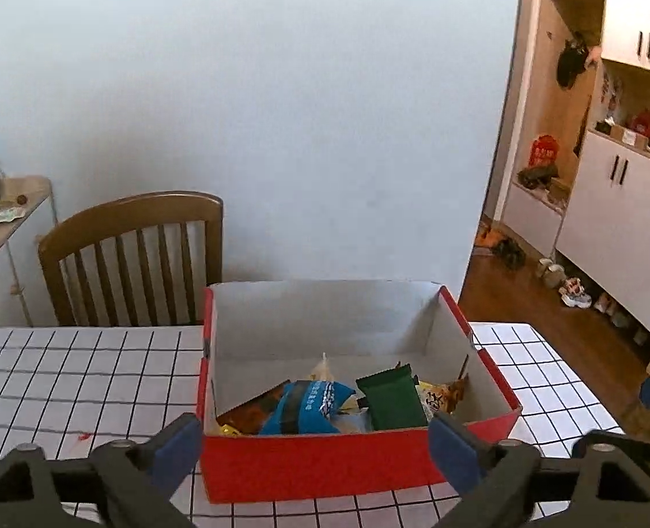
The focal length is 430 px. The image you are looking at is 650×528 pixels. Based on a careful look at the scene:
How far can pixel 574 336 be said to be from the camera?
6.526 feet

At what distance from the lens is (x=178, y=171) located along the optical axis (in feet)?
3.56

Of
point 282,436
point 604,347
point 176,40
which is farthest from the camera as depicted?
point 604,347

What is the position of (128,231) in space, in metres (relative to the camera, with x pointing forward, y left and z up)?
(0.917, 0.447, 0.084)

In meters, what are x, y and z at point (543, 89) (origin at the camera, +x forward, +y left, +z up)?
(2.611, -1.534, 1.283)

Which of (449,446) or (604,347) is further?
(604,347)

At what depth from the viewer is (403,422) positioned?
364 millimetres

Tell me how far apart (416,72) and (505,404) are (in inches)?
38.50

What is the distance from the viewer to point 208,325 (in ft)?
1.33

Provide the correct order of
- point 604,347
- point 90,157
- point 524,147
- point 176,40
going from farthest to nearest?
point 524,147, point 604,347, point 90,157, point 176,40

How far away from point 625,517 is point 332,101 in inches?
44.62

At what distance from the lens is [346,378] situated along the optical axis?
1.669 feet

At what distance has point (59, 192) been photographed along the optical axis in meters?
1.02

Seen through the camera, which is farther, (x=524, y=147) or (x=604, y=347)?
(x=524, y=147)

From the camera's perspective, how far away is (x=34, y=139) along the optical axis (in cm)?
93.7

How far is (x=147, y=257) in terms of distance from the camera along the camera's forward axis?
3.233ft

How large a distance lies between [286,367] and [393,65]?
88.7 centimetres

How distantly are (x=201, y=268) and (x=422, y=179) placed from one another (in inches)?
26.65

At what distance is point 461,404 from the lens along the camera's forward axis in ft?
1.46

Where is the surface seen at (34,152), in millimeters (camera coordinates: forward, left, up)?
(952, 779, 328)

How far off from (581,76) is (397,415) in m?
3.03

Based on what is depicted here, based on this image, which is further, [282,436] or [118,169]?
[118,169]

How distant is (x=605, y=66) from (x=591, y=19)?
2.040 feet
